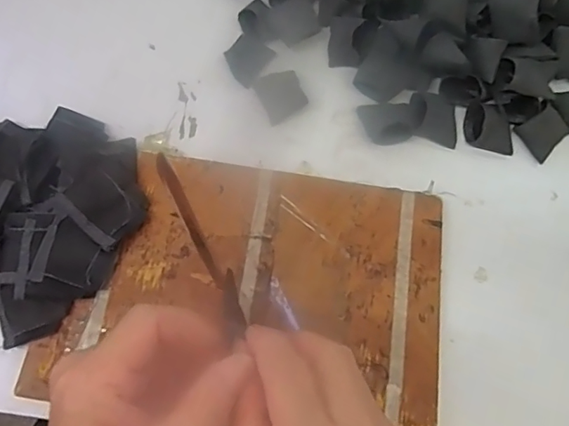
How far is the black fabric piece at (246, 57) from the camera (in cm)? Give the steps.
Endpoints: (264, 43), (234, 78)
Real span ≈ 4.0 cm
Apparent span = √((264 - 234)² + (78 - 43)²) = 46 px
Focal length ≈ 510 px
Distance from the camera = focal length · real span / apparent span = 510 · 4.0 / 46 = 44.3 cm
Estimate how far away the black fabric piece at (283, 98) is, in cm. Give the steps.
Endpoints: (263, 76), (286, 120)
Real span ≈ 4.1 cm
Apparent span = √((286 - 263)² + (120 - 76)²) = 50 px
Distance from the camera = focal length · real span / apparent span = 510 · 4.1 / 50 = 41.8 cm
